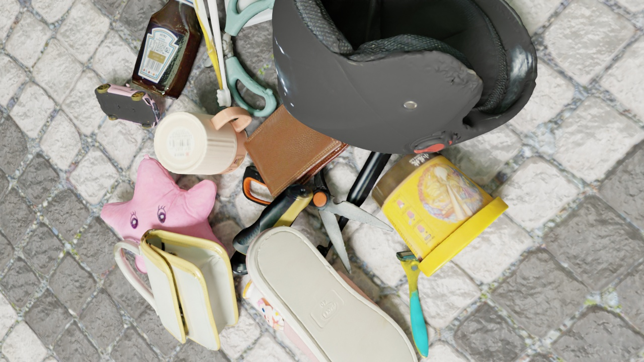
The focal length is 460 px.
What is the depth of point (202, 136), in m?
0.574
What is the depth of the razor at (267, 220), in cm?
59.1
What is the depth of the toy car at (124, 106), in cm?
68.6
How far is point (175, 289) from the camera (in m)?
0.600
